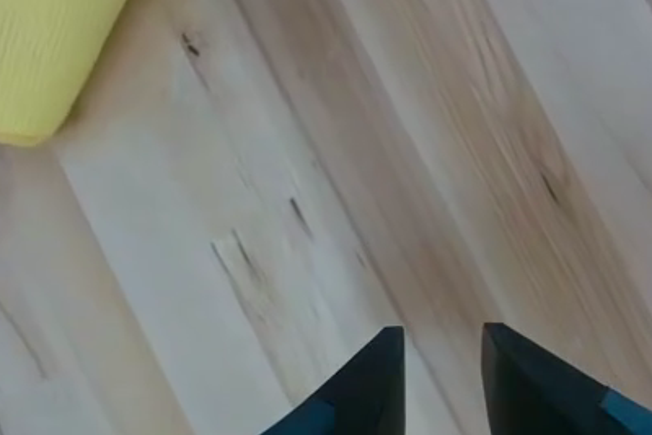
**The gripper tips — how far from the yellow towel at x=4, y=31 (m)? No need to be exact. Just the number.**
0.17

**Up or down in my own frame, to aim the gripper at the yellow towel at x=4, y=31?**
up

